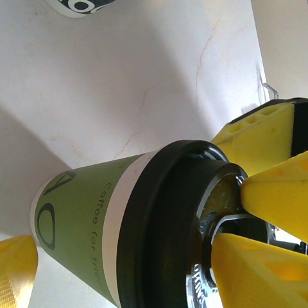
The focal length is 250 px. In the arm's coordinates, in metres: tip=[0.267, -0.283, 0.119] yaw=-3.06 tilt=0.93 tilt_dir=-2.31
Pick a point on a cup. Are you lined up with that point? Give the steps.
Cup: pixel (83, 218)
Going straight down, the gripper lands at: (123, 247)
Error right in the image ~ 0.000 m
Error up in the image ~ 0.009 m
Image right, in the arm's axes = (cos(yaw), sin(yaw)) = (cos(-3.06), sin(-3.06)) = (-0.997, -0.082)
Image up, in the arm's axes = (-sin(yaw), cos(yaw)) = (0.082, -0.997)
Move = error right * image right + error up * image up = 0.000 * (-0.997, -0.082) + 0.009 * (0.082, -0.997) = (0.001, -0.009) m
Target = tip + move = (0.267, -0.283) + (0.001, -0.009) = (0.268, -0.292) m
Distance to move = sqrt(0.001**2 + (-0.009)**2) = 0.009 m
Lined up (within 0.02 m)? 0.009 < 0.02, so yes
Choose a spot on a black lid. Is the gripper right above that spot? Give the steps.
Black lid: pixel (163, 225)
Going straight down, the gripper lands at: (123, 247)
Error right in the image ~ 0.004 m
Error up in the image ~ 0.010 m
Image right, in the arm's axes = (cos(yaw), sin(yaw)) = (cos(-3.06), sin(-3.06)) = (-0.997, -0.082)
Image up, in the arm's axes = (-sin(yaw), cos(yaw)) = (0.082, -0.997)
Move = error right * image right + error up * image up = 0.004 * (-0.997, -0.082) + 0.010 * (0.082, -0.997) = (-0.003, -0.010) m
Target = tip + move = (0.267, -0.283) + (-0.003, -0.010) = (0.264, -0.293) m
Distance to move = sqrt((-0.003)**2 + (-0.010)**2) = 0.010 m
Lined up (within 0.02 m)? 0.010 < 0.02, so yes
